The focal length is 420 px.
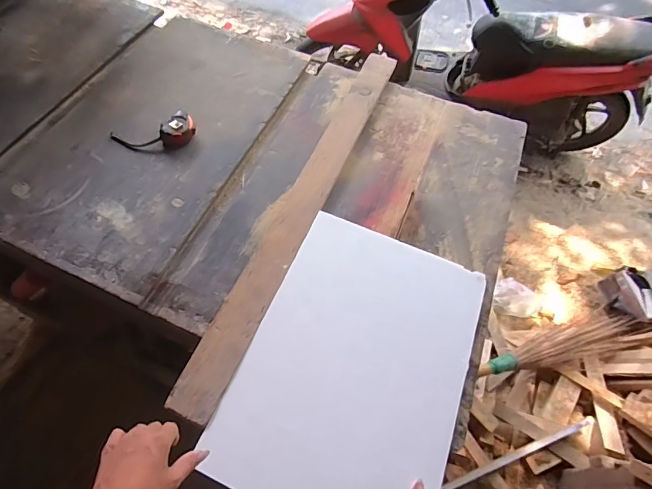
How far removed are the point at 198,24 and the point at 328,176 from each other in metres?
0.679

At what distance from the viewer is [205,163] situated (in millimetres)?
880

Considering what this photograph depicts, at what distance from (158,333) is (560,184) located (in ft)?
7.527

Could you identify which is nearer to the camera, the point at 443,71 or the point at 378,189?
the point at 378,189

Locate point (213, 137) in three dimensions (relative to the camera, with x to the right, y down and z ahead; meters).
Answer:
(-0.253, -0.241, 0.920)

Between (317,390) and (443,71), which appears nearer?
(317,390)

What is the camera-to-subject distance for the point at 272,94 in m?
1.040

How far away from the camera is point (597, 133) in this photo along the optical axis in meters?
2.511

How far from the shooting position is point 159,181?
85.0 cm

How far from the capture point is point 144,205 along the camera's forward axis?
0.814 meters

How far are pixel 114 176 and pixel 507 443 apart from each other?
4.893 ft

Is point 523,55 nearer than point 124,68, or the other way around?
point 124,68

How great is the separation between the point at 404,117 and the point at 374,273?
1.529 feet

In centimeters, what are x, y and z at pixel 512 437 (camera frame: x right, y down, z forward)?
(63.1, 66.3, 151.9)

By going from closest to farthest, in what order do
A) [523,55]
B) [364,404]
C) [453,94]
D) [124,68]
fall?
[364,404], [124,68], [523,55], [453,94]

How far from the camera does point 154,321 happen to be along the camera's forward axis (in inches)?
43.55

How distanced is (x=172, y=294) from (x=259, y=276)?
0.518 ft

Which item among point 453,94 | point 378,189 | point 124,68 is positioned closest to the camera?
point 378,189

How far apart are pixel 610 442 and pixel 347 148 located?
1356 millimetres

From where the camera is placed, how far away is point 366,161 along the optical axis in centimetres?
96.0

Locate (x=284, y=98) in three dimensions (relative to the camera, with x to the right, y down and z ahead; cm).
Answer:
(-10.7, -36.7, 104.7)

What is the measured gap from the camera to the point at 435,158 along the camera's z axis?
3.257 feet

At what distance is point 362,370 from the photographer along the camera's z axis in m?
0.697
